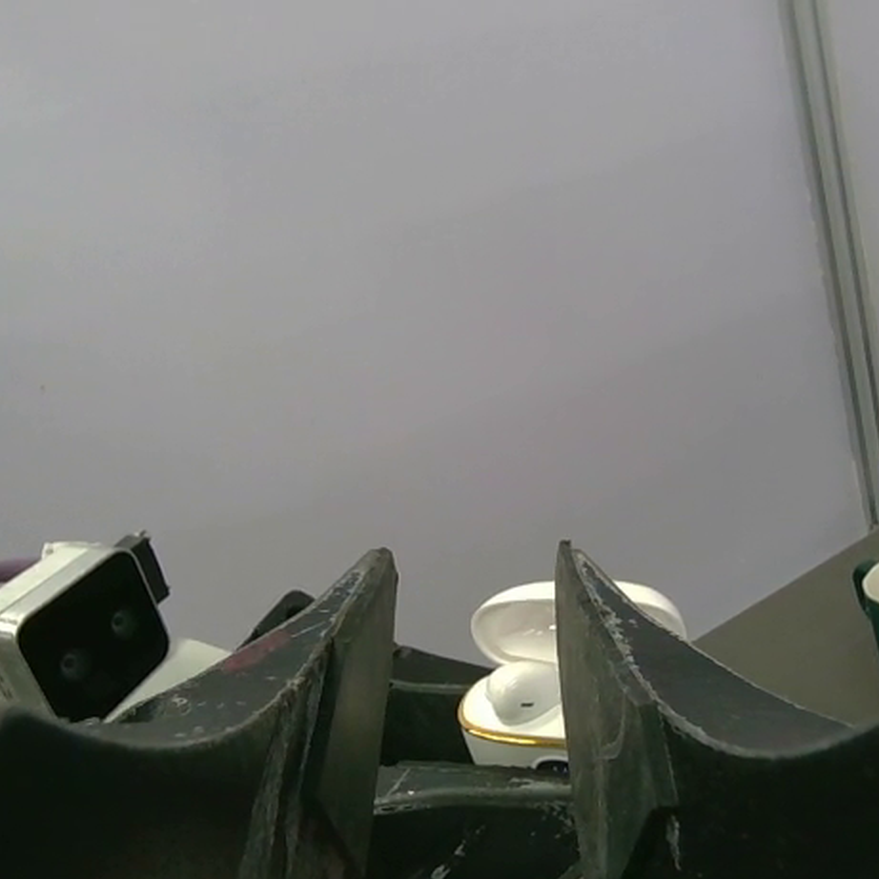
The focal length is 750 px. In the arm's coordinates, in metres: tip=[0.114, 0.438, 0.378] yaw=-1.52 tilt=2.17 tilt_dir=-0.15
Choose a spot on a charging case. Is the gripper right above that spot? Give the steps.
Charging case: at (515, 624)
Spot straight below the gripper: (547, 794)
Gap right in the picture: about 0.002 m
Gap up in the picture: about 0.030 m
Picture right, in the arm's axes = (cos(yaw), sin(yaw)) = (cos(-1.52), sin(-1.52)) = (0.051, -0.999)
Picture up, in the arm's axes = (-sin(yaw), cos(yaw)) = (0.999, 0.051)
Move = gap right * picture right + gap up * picture up = 0.002 * (0.051, -0.999) + 0.030 * (0.999, 0.051) = (0.030, 0.000) m
Goal = tip + move = (0.114, 0.438) + (0.030, 0.000) = (0.144, 0.438) m
Distance to move = sqrt(0.030^2 + 0.000^2) = 0.030 m
Lined up (within 0.02 m)? 0.030 >= 0.02, so no
